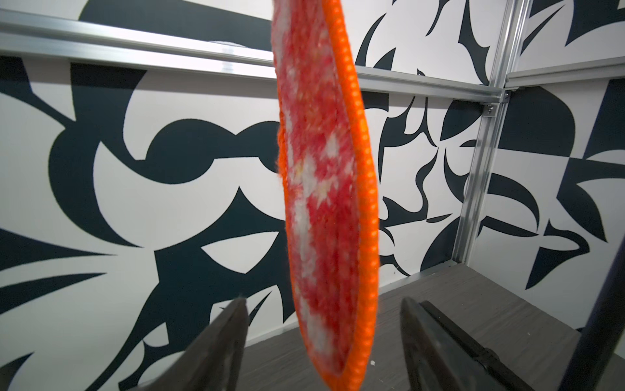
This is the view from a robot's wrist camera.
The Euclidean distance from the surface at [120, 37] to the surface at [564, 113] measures 73.6 centimetres.
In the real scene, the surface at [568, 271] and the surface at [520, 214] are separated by 13.0 centimetres, point to point.
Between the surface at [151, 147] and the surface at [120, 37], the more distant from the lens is the surface at [151, 147].
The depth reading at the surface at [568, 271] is 45.8 centimetres.
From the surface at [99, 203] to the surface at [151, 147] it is 8.4 centimetres.
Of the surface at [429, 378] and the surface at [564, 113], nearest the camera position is the surface at [429, 378].
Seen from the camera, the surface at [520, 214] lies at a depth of 52.1 centimetres.
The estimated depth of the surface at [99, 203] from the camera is 25.9 centimetres.
